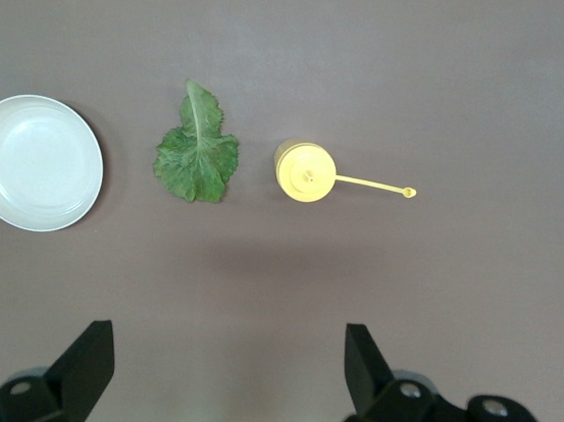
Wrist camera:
Query: When shrinking the frame from the left edge only, which survives the crop longest, the green lettuce leaf located at <195, 150> or the yellow squeeze bottle located at <305, 171>?
Result: the yellow squeeze bottle
Query: In the picture, if the green lettuce leaf located at <195, 150> slid a little to the left, would the sideways gap between the green lettuce leaf located at <195, 150> and the yellow squeeze bottle located at <305, 171> widen?
Result: yes
